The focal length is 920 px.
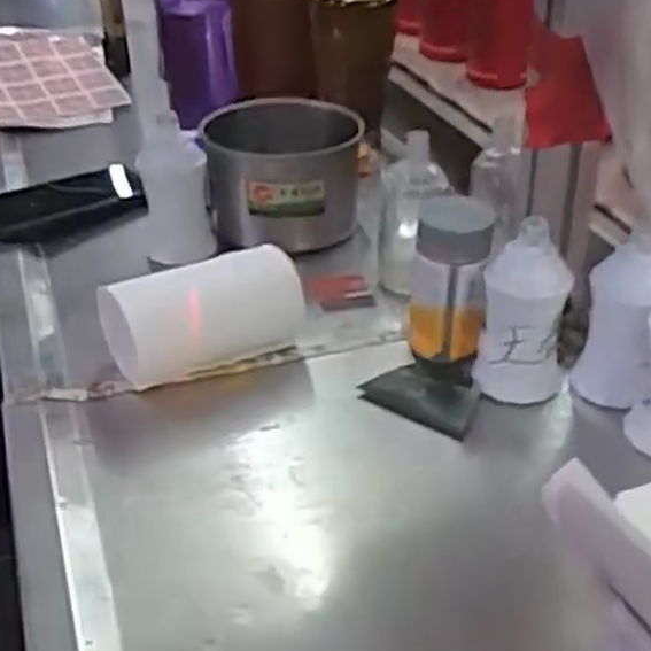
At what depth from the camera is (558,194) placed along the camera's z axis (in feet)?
2.136

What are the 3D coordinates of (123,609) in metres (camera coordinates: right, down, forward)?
(-0.104, 0.147, 0.464)

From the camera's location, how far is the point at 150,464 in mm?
574

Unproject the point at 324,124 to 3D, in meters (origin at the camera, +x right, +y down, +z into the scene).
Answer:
(-0.001, -0.175, 0.829)

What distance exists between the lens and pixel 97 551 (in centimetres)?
49.4

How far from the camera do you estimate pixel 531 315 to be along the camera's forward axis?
0.589 metres

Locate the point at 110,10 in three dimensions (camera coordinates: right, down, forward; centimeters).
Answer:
(-27.9, -40.5, 124.8)

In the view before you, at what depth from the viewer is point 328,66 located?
3.488 feet

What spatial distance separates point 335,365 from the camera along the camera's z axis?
2.156ft

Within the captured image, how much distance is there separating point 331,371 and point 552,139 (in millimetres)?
218

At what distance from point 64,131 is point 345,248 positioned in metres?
0.420

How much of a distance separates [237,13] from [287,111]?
0.323 metres

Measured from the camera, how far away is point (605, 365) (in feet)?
1.982

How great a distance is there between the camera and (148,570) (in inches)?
19.15

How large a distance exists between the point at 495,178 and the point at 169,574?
418mm

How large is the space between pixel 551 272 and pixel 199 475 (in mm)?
255

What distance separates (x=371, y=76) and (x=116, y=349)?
1.707 ft

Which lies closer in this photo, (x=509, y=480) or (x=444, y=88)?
(x=509, y=480)

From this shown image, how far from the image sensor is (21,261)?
2.646 feet
